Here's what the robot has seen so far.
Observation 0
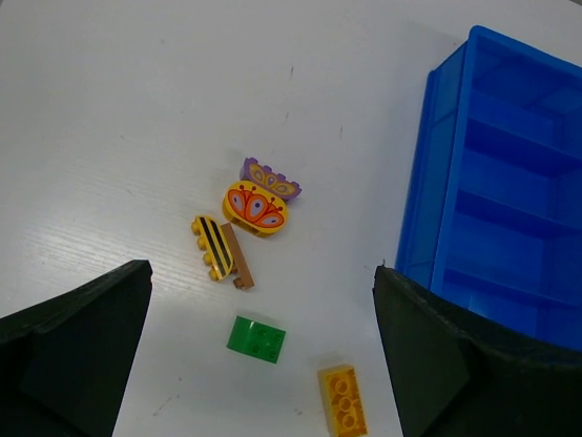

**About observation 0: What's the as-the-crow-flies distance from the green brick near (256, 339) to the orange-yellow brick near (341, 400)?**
roughly 10.2 cm

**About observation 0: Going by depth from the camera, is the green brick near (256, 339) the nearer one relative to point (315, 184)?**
Yep

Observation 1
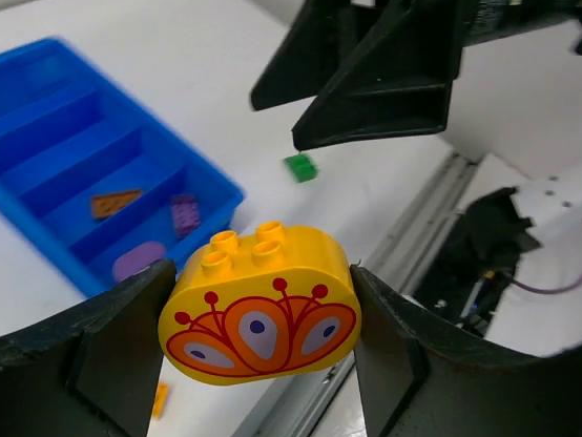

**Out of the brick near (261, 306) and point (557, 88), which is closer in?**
Should be the brick near (261, 306).

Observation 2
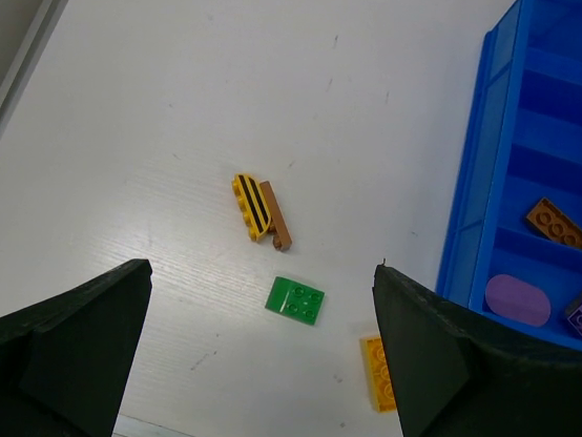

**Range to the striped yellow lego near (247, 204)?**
38.0 cm or so.

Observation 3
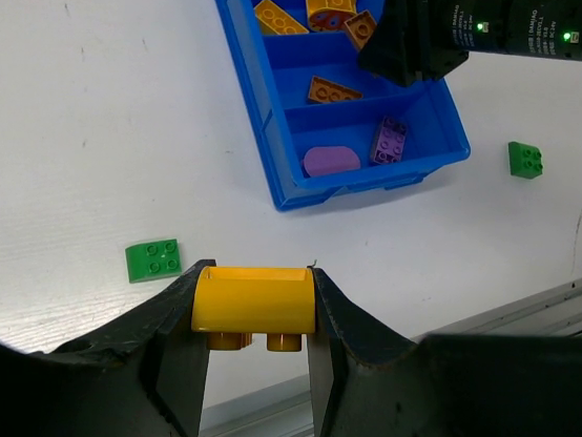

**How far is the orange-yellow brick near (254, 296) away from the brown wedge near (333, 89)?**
Somewhere around 41.8 cm.

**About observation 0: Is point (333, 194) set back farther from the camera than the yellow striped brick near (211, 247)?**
Yep

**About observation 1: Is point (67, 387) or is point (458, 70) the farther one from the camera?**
Point (458, 70) is further away.

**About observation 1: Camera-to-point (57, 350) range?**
I'd estimate 6.9 cm.

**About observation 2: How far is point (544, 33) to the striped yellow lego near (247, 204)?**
About 37.6 cm, straight-line.

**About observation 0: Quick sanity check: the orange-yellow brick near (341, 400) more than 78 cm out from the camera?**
Nope

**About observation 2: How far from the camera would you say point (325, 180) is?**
Roughly 42.4 cm from the viewpoint.

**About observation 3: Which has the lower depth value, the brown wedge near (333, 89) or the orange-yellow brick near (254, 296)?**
Pretty sure it's the orange-yellow brick.

